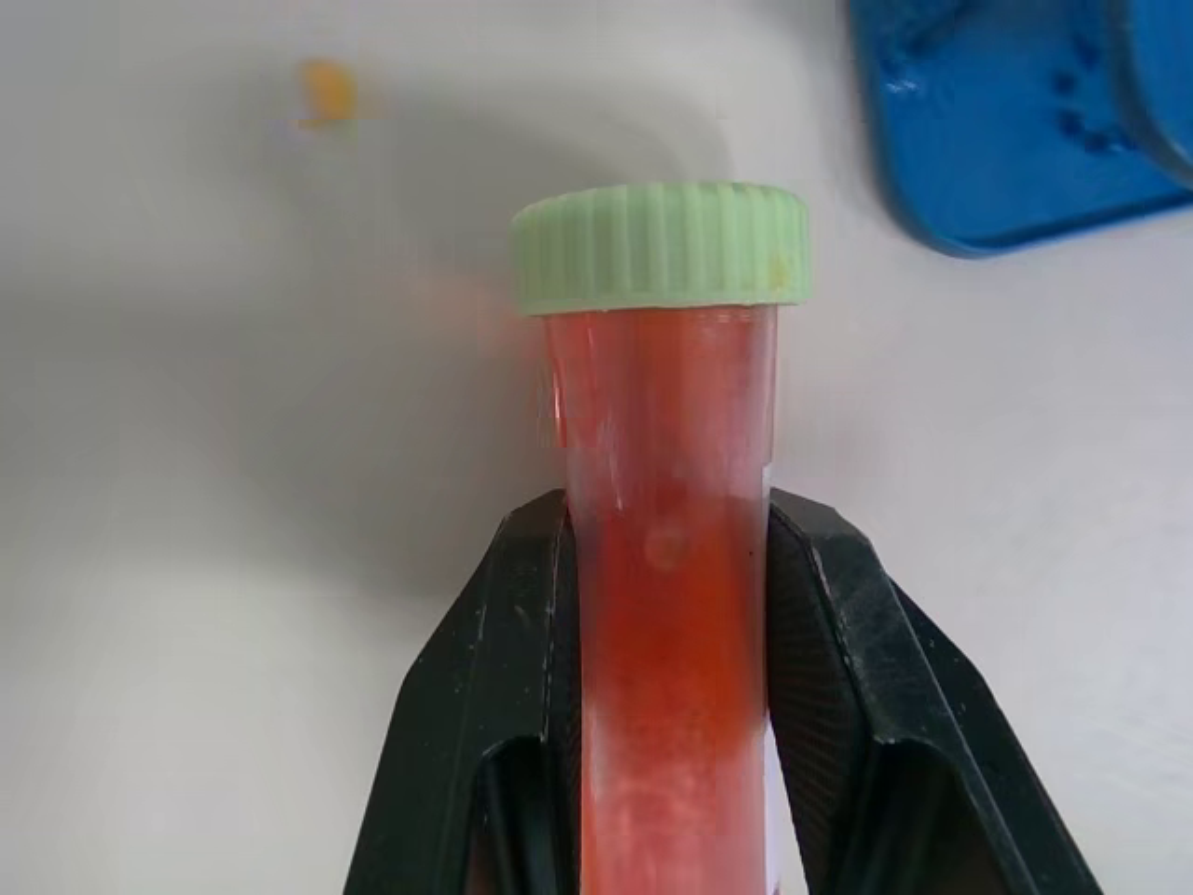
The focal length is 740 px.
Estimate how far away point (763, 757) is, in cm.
9.3
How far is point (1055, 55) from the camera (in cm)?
10.5
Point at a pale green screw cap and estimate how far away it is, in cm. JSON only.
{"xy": [653, 243], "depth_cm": 7.3}
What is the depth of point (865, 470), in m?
0.11
